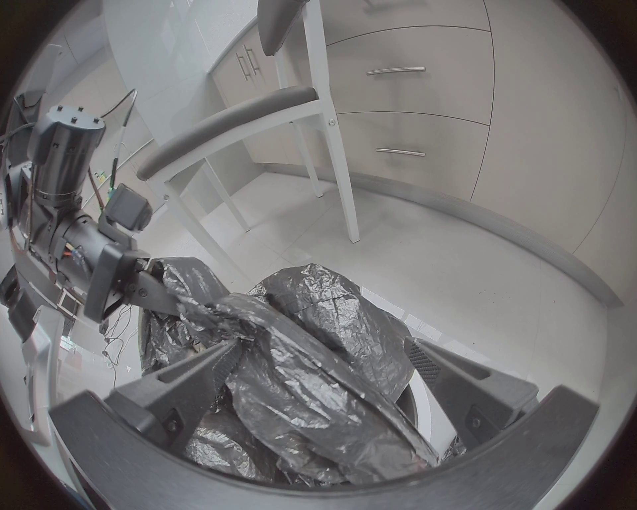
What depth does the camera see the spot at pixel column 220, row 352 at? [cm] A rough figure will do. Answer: 7
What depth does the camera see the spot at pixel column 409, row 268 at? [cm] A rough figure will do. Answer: 44
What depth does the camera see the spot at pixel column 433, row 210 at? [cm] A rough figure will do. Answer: 55
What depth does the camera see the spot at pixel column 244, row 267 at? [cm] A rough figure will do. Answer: 62
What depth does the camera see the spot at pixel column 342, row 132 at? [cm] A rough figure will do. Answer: 52
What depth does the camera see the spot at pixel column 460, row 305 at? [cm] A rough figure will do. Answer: 34
